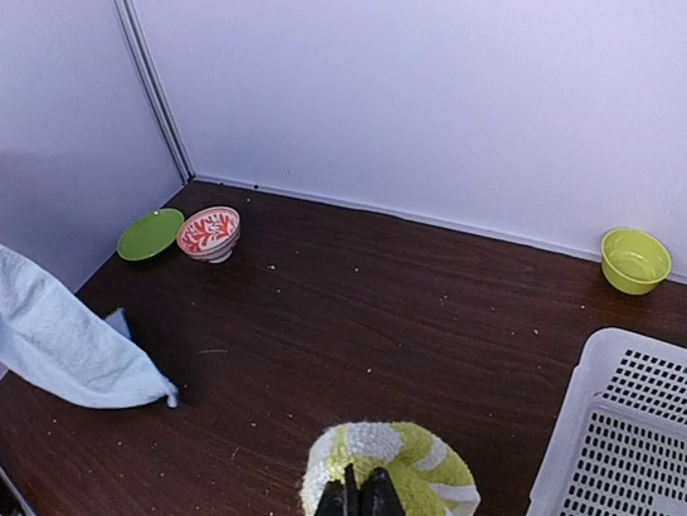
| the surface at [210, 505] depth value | 16 inches |
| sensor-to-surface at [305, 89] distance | 26 inches |
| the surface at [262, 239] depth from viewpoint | 29 inches |
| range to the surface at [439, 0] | 19 inches |
